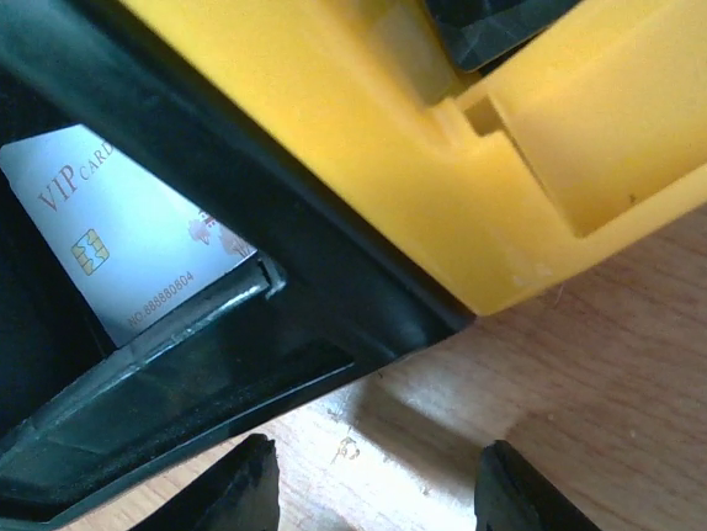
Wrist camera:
- The white credit card @ [136, 247]: still ahead of the fingertips after they advance 6 cm in the direction they face?
- Nope
- Does the end effector need a leftward or rightward shift to align with the white credit card @ [136, 247]?
- Left
